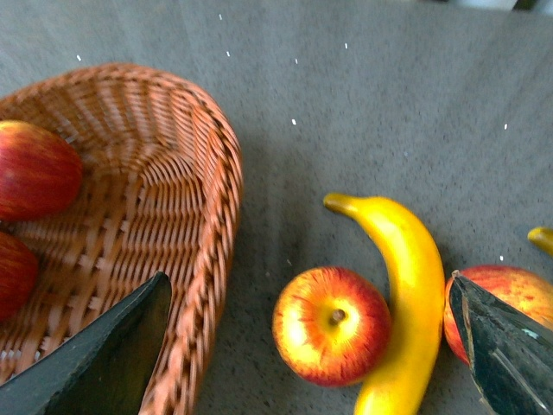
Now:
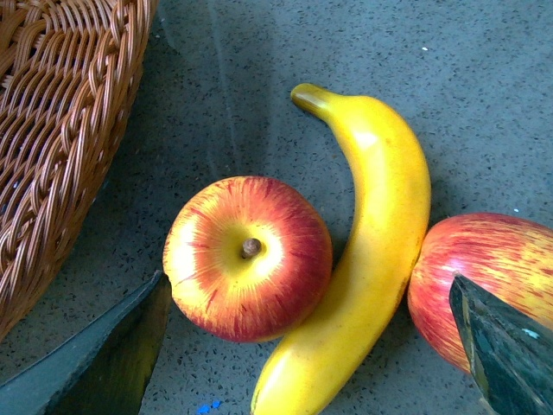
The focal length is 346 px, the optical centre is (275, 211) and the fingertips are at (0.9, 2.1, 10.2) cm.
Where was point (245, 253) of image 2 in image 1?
[334, 321]
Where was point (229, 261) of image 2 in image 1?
[326, 328]
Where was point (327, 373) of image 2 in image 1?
[405, 399]
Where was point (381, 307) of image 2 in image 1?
[429, 344]
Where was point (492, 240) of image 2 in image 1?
[490, 283]
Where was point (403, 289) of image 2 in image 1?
[440, 328]
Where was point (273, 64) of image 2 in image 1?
[304, 182]
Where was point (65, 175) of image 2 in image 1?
[215, 287]
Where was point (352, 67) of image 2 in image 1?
[360, 174]
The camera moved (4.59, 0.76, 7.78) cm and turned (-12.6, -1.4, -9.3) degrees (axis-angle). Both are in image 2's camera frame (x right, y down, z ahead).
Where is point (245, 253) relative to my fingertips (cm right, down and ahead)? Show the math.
In image 1: (334, 321)
Lens distortion: small
With the camera's turn undone = (334, 321) rotated by (12.6, 1.4, 9.3) degrees = (328, 250)
Parallax in x = 328 - 245 = 83 px
Pixels from centre = 328 - 275 = 53 px
Depth = (focal length · move right - pixels from centre · move ahead) / parallax = (346 · 4.59 - 53 · 7.78) / 83 = (1588.14 - 412.34) / 83 = 1175.8 / 83 = 14.2 cm
Right of the camera = (x - centre x) · depth / focal length = (245 - 275) · 14.2 / 346 = -1.2 cm
Down from the camera = (y - centre y) · depth / focal length = (253 - 211) · 14.2 / 346 = 1.7 cm
From the fingertips = (right, down, depth) - fingertips = (-1.2, 1.7, 14.2) - (0.9, 2.1, 10.2) = (-2.1, -0.4, 4.0) cm
Between the fingers? no
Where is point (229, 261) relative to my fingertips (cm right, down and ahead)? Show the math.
In image 1: (326, 328)
Lens distortion: small
With the camera's turn undone = (326, 328) rotated by (12.6, 1.4, 9.3) degrees = (319, 255)
Parallax in x = 319 - 229 = 90 px
Pixels from centre = 319 - 275 = 44 px
Depth = (focal length · move right - pixels from centre · move ahead) / parallax = (346 · 4.59 - 44 · 7.78) / 90 = (1588.14 - 342.32) / 90 = 1245.82 / 90 = 13.8 cm
Right of the camera = (x - centre x) · depth / focal length = (229 - 275) · 13.8 / 346 = -1.8 cm
Down from the camera = (y - centre y) · depth / focal length = (261 - 211) · 13.8 / 346 = 2.0 cm
From the fingertips = (right, down, depth) - fingertips = (-1.8, 2.0, 13.8) - (0.9, 2.1, 10.2) = (-2.7, -0.1, 3.6) cm
Between the fingers? no
